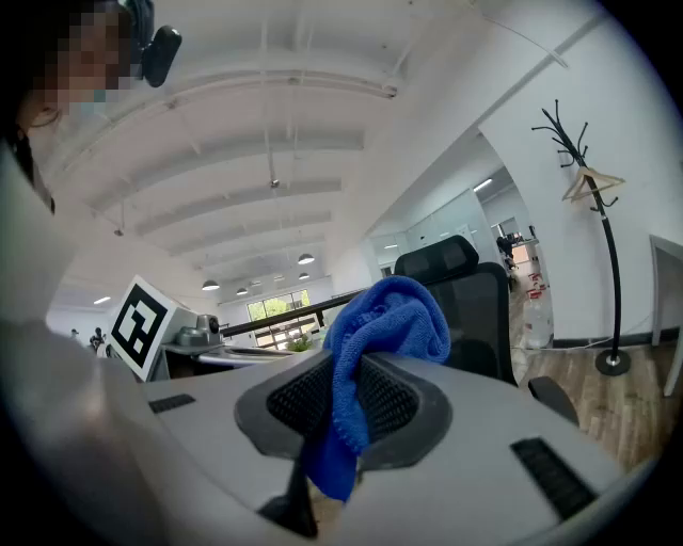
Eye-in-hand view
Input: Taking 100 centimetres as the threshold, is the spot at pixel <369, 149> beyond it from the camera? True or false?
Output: True
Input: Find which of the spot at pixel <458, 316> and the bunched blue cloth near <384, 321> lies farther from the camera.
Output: The spot at pixel <458, 316>
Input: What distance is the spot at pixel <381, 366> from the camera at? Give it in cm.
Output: Around 7.9 centimetres
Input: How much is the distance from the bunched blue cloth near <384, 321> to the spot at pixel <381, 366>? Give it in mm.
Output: Around 31 millimetres
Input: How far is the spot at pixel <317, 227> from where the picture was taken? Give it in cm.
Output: Around 525.7 centimetres
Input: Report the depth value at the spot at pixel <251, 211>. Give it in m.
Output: Around 3.668 metres
